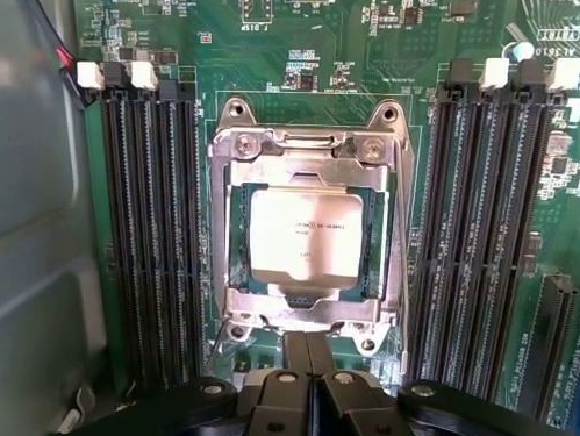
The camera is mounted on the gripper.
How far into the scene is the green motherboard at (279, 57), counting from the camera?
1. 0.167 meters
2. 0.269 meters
1.
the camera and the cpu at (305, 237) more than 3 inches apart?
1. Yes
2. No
1.
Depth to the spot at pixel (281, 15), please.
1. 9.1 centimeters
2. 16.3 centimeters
2.
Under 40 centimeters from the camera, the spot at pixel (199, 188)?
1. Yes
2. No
1.
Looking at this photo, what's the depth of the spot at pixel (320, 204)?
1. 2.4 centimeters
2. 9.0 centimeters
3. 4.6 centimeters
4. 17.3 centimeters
4.
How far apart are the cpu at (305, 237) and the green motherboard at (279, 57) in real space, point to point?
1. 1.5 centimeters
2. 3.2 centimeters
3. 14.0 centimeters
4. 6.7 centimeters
4.
